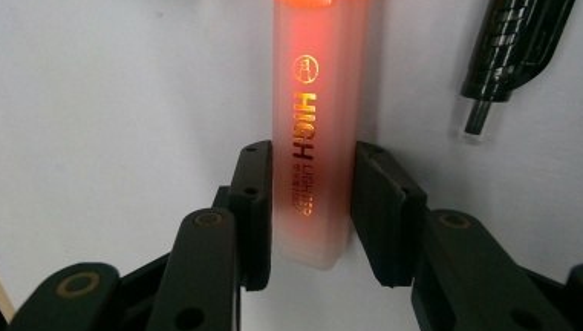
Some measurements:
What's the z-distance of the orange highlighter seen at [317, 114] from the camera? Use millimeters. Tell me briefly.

Along the camera's viewing axis, the orange highlighter seen at [317, 114] is 81 mm out.

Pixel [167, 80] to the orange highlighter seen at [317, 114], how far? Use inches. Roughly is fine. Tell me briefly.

The distance of pixel [167, 80] from the orange highlighter seen at [317, 114] is about 3 in.

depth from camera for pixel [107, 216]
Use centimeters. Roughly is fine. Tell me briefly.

In camera coordinates, pixel [107, 216] has a depth of 16 cm.

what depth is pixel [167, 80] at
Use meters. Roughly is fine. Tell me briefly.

The distance between the lens and pixel [167, 80] is 0.12 m.

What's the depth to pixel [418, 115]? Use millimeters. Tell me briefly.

In this image, the depth of pixel [418, 115] is roughly 93 mm.

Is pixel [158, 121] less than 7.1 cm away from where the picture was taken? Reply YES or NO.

NO.

